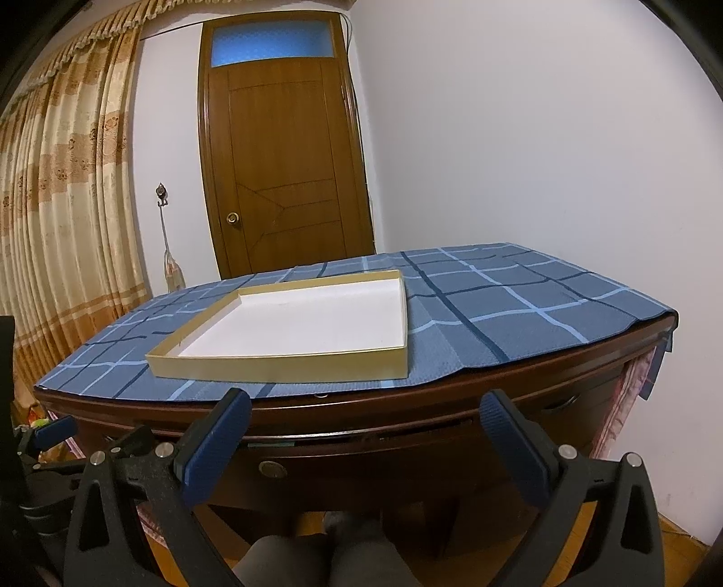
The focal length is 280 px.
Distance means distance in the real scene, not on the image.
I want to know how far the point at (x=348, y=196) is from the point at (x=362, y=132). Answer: 459 millimeters
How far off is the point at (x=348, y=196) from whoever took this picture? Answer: 1667 millimeters
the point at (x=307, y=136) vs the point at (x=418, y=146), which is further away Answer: the point at (x=307, y=136)
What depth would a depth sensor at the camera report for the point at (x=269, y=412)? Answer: 212 millimeters
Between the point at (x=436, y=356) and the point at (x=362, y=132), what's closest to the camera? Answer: the point at (x=436, y=356)
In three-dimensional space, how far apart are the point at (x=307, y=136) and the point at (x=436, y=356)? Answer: 1692 millimeters
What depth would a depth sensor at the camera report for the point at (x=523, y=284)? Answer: 398 millimeters
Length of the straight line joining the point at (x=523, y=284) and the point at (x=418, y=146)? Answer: 978 millimeters
